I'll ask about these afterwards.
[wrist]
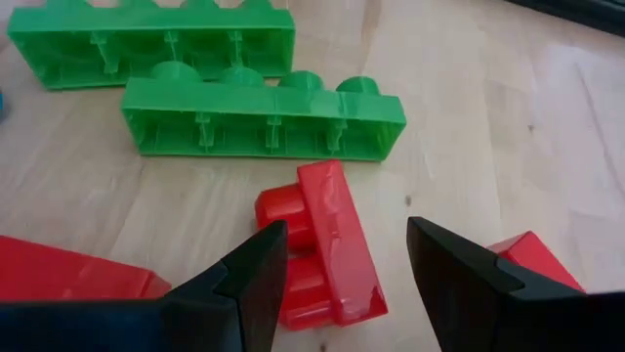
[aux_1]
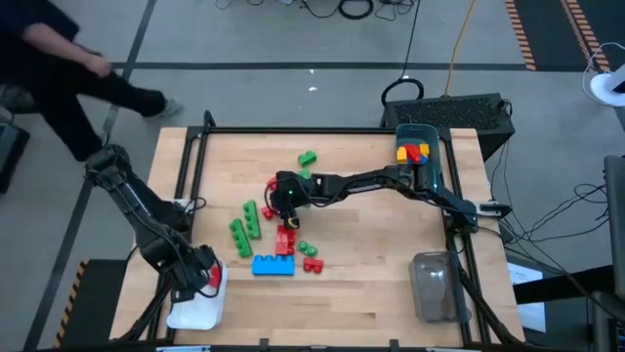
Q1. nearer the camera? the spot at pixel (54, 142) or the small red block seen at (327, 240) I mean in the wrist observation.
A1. the small red block seen at (327, 240)

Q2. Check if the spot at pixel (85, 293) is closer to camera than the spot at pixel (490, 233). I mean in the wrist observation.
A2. yes

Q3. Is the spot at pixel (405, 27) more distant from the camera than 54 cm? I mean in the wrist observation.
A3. no

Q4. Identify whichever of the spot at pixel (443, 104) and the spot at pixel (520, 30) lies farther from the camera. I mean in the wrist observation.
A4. the spot at pixel (520, 30)

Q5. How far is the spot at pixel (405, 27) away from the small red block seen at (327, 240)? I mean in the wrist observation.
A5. 19.0 cm

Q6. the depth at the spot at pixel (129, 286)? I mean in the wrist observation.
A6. 9.6 cm

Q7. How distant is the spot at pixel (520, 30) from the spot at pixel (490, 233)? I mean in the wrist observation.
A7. 20.3 cm

